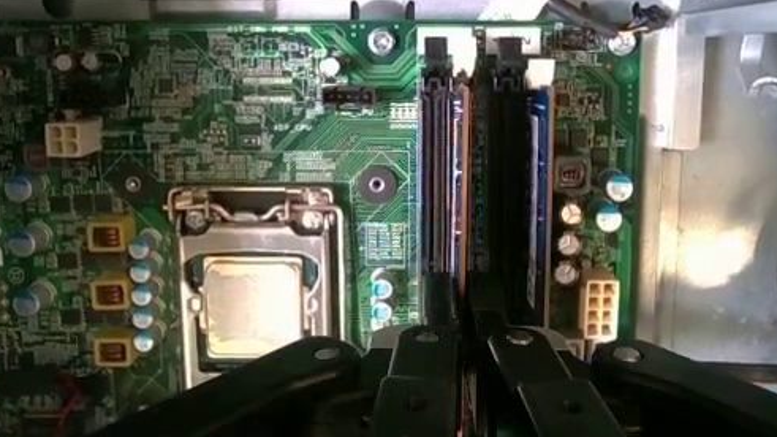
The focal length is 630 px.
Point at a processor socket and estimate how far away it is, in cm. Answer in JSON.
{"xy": [261, 287], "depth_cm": 19.1}
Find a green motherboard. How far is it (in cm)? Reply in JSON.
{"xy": [149, 203], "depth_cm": 19.2}
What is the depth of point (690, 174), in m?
0.210
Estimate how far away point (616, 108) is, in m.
0.191
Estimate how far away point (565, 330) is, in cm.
19.0
